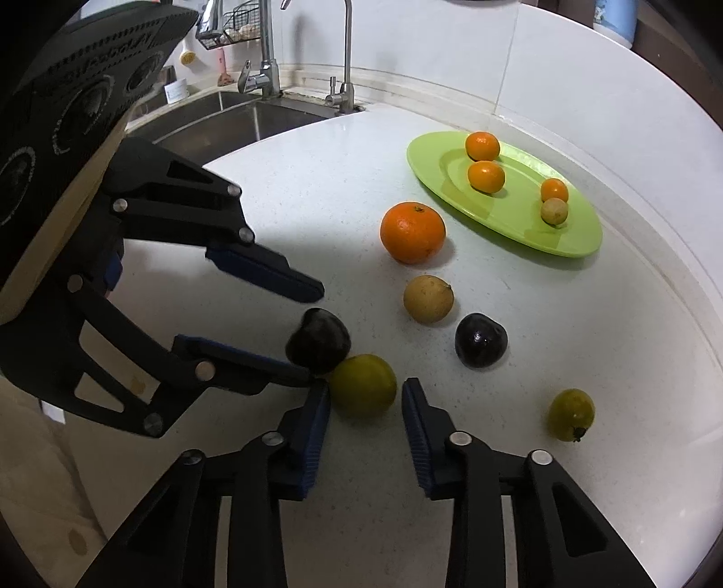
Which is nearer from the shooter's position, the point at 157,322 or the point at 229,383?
the point at 229,383

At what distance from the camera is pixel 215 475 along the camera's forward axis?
6.1 centimetres

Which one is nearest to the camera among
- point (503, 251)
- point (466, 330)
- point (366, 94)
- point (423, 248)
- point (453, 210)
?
point (466, 330)

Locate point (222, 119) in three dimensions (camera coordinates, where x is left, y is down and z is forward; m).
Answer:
(0.326, -0.438, 0.464)

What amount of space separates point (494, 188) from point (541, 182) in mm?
110

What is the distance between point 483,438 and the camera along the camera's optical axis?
11.8 cm

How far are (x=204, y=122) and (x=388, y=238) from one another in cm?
59.8

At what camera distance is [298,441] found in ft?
0.249

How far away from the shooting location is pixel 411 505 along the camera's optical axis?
101 millimetres

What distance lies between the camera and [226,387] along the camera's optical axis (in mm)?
92

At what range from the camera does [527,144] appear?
0.925ft

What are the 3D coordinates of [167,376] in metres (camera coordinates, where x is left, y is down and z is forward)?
(0.064, 0.021, 0.073)

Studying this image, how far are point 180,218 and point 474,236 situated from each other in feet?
0.628

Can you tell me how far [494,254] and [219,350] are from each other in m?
0.186

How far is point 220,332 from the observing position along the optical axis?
14.2 centimetres

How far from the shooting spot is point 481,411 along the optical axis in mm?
126

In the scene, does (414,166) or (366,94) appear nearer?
(414,166)

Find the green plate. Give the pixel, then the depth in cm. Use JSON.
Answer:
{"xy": [574, 235], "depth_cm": 19.3}
